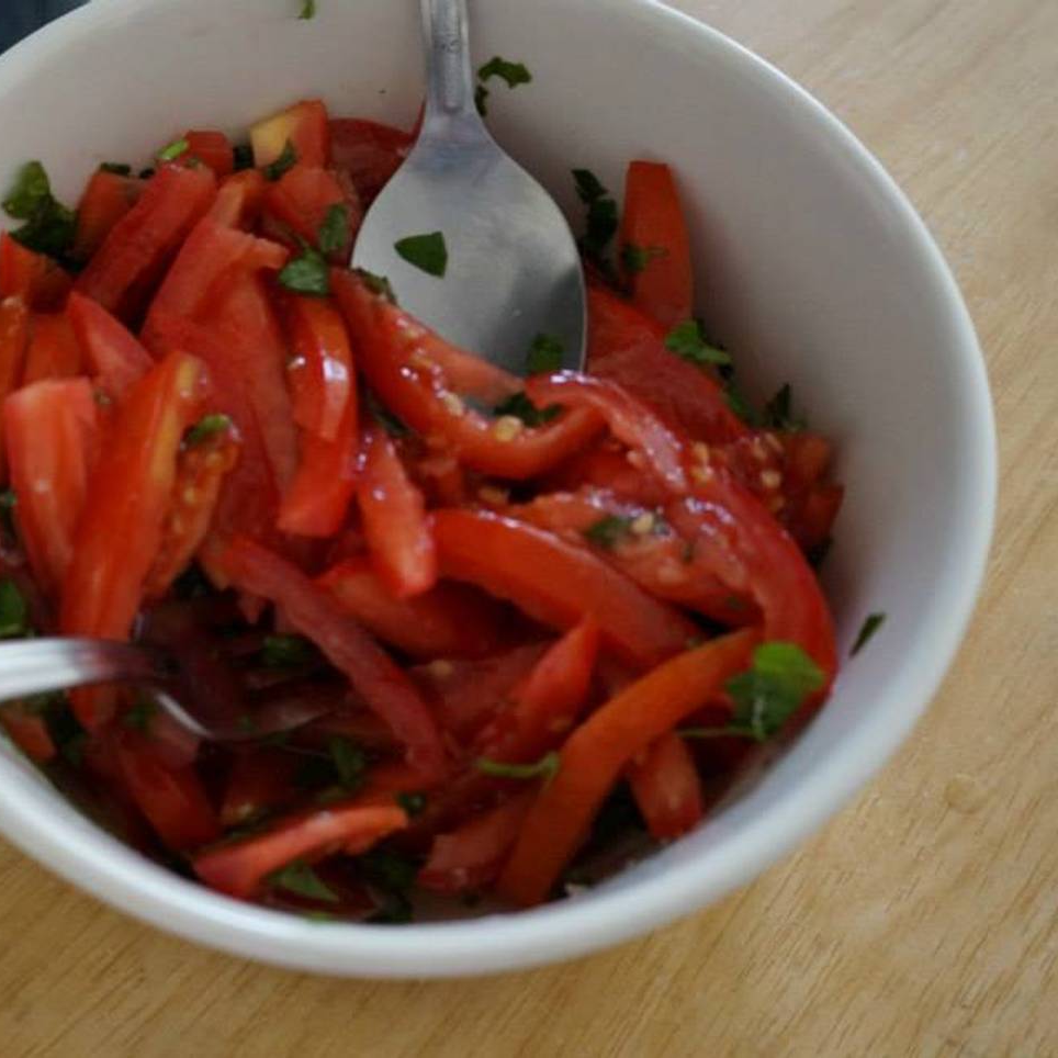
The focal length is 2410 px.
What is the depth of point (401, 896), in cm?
36.3
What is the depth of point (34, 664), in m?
0.331
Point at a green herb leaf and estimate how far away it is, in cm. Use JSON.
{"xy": [773, 688], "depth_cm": 35.0}
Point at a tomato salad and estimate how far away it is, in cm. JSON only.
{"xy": [374, 533], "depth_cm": 36.4}
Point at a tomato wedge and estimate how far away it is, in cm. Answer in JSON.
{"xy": [127, 509], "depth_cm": 35.9}
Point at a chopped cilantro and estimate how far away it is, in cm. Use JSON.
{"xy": [38, 214], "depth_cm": 40.6}
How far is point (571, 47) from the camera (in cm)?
41.5
